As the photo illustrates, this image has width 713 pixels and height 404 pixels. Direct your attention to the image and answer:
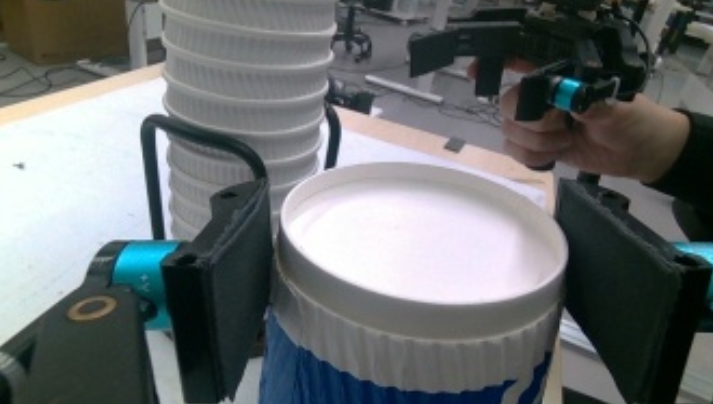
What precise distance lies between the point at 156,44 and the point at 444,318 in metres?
2.461

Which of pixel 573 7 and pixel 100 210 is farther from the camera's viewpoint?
pixel 100 210

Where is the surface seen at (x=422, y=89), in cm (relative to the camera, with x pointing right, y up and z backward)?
(40.3, 68.3, -284.9)

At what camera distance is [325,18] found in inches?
8.16

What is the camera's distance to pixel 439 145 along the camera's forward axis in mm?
613

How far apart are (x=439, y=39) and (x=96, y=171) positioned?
1.000 feet

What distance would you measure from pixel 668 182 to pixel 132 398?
0.393 meters

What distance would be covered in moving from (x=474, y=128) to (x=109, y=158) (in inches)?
92.34

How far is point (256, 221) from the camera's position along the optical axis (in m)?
0.089

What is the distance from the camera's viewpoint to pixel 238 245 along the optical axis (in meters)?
0.081

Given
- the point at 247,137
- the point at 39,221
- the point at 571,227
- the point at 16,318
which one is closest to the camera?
the point at 571,227

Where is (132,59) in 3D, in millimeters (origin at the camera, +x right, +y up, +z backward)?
(-1017, 650, -2168)

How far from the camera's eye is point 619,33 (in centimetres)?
25.6

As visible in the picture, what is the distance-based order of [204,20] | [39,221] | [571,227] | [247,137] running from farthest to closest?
[39,221] > [247,137] > [204,20] > [571,227]

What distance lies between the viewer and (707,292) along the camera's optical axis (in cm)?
6.6

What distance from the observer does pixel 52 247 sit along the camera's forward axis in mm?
318

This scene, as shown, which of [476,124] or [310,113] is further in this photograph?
[476,124]

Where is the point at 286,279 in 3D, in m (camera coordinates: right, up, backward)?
(-0.013, -0.014, -0.086)

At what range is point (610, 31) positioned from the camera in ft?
0.865

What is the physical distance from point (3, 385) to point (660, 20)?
127.29 inches

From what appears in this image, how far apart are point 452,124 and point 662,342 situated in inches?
102.47

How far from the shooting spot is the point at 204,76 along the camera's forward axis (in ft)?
0.656

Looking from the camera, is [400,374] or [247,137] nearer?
[400,374]
